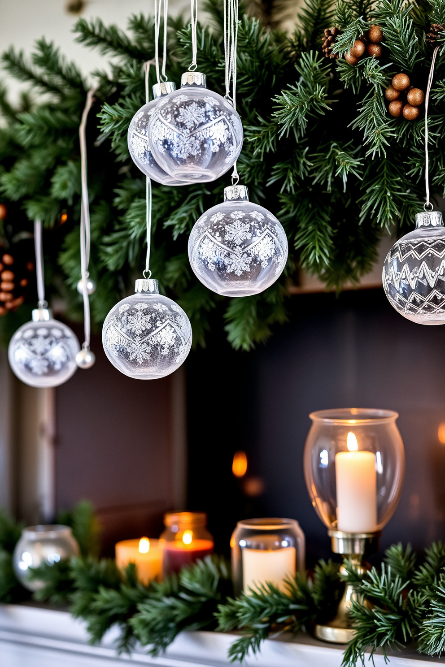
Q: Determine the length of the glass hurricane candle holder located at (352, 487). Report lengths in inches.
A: 9.4 inches.
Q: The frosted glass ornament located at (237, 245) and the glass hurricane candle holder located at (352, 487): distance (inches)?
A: 13.5 inches.
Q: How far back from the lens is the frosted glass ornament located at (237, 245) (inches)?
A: 33.8 inches.
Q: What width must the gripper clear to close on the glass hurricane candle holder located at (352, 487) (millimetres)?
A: 96 millimetres.
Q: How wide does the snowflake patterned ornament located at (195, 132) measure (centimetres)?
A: 7.3 centimetres.
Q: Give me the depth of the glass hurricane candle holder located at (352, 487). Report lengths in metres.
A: 1.087 metres.
